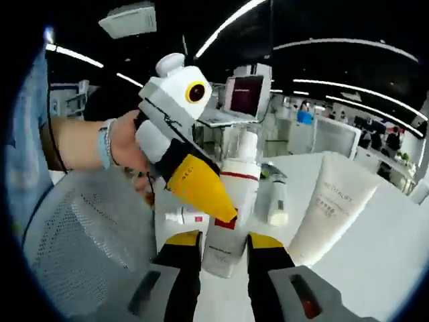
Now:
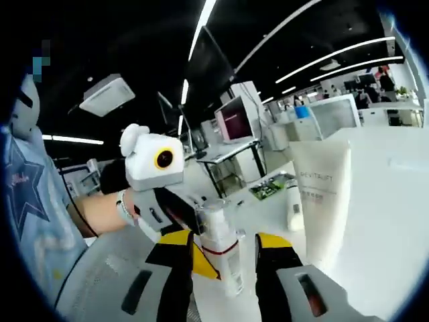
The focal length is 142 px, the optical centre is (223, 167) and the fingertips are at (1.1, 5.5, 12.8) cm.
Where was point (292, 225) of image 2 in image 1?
[273, 219]
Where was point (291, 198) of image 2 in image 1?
[276, 193]
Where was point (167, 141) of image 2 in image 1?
[202, 80]
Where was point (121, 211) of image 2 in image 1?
[101, 147]
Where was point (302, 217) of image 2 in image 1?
[289, 216]
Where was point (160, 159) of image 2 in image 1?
[192, 91]
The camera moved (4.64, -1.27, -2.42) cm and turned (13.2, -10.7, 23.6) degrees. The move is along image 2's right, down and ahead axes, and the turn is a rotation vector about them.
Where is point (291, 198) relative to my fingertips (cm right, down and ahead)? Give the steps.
Same point in image 1: (276, 193)
Lens distortion: too large to triangulate
Depth ≈ 27.7 cm
Right of the camera ≈ 14.7 cm
Down from the camera ≈ 6.7 cm
From the fingertips = (right, down, depth) - fingertips = (14.7, 6.7, 27.7) - (1.1, 5.5, 12.8) = (13.6, 1.2, 14.9) cm
If I closed now, would that point be between the fingertips? no
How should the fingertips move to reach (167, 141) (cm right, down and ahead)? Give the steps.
Same point in image 1: (202, 80)
Lens distortion: significant, but it mostly cancels in the depth
Without the rotation = (202, 80) rotated by (-13.2, 10.7, -23.6) degrees = (206, 129)
Shift in x = 206 - 167 = 39 px
Pixels from centre = 206 - 223 = -17 px
Depth = (focal length · move right - pixels from centre · move ahead) / shift = (142 · 4.64 - (-17) · (-2.42)) / 39 = (658.88 - 41.14) / 39 = 617.74 / 39 = 15.8 cm
Right of the camera ≈ -6.7 cm
Down from the camera ≈ -3.1 cm
From the fingertips = (right, down, depth) - fingertips = (-6.7, -3.1, 15.8) - (1.1, 5.5, 12.8) = (-7.8, -8.6, 3.0) cm
If I closed now, would that point be between the fingertips? no
